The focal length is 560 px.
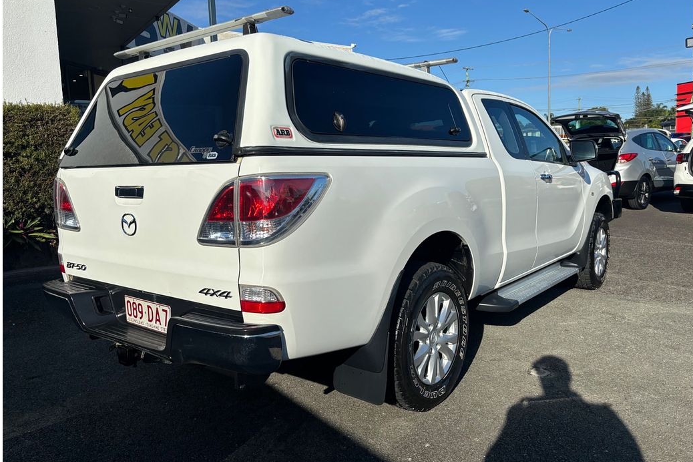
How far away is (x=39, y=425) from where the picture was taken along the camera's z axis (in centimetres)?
322

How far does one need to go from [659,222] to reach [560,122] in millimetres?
2594

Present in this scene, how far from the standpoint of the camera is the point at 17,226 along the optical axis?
262 inches

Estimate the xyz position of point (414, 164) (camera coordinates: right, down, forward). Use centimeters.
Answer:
(38, -37, 309)

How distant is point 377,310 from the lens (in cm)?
278

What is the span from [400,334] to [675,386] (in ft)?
6.43

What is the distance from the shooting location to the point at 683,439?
9.50 ft

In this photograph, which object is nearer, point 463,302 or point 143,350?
point 143,350

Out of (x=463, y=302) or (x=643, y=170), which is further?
(x=643, y=170)

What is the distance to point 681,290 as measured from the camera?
5677 mm

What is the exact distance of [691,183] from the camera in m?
10.4

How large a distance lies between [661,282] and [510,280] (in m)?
2.78

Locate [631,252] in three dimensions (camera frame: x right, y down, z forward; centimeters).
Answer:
(395, 30, 761)

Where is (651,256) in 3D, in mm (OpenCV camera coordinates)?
(4081, 335, 7349)

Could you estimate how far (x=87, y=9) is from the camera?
13.6 m

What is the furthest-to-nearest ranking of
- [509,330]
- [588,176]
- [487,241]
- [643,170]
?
[643,170]
[588,176]
[509,330]
[487,241]

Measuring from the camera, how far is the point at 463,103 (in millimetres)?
3947

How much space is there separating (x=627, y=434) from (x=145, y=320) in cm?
262

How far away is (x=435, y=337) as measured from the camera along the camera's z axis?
10.7 ft

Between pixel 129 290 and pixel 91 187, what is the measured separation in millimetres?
613

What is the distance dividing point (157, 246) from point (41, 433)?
1356 mm

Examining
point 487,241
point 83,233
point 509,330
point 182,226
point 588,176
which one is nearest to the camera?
point 182,226

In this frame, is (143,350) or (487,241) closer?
(143,350)
